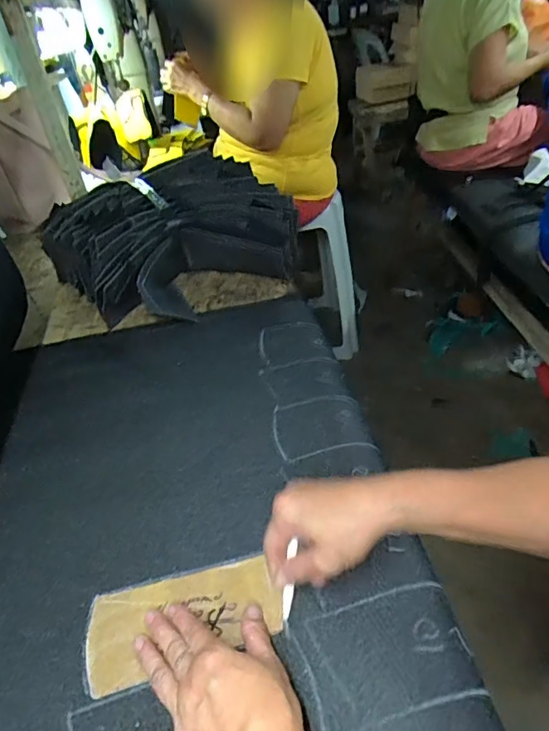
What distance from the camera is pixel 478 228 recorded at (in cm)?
157.5

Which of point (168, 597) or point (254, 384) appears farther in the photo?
point (254, 384)

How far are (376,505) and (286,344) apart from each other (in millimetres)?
322

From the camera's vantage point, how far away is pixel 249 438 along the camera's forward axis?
20.50 inches

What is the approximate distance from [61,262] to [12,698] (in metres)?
0.630

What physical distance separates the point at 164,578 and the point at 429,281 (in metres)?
1.718

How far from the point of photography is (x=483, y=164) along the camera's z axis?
1517 millimetres

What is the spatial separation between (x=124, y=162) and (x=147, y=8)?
50.06 inches

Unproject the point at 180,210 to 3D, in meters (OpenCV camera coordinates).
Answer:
(-0.148, -0.245, 0.757)

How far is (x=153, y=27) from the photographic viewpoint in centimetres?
218.7

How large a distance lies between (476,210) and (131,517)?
1448mm

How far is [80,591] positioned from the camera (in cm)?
41.6

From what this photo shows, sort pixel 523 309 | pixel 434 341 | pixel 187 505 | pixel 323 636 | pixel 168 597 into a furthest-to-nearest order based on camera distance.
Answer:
pixel 434 341 > pixel 523 309 > pixel 187 505 > pixel 168 597 > pixel 323 636

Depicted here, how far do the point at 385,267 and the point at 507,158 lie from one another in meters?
0.543

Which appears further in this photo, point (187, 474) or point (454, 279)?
point (454, 279)

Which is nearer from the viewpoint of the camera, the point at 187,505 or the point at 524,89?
the point at 187,505

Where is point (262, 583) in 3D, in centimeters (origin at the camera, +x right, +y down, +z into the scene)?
(-1.0, 18.1, 39.8)

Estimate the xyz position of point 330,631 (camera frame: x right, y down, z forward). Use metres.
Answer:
(0.042, 0.201, 0.362)

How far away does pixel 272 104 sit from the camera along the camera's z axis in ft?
3.667

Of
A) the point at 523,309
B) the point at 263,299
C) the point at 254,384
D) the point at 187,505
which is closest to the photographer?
the point at 187,505

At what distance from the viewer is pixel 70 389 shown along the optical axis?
2.012 ft

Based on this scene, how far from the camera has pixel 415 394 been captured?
1.516m

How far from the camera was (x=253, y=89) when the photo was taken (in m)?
1.349
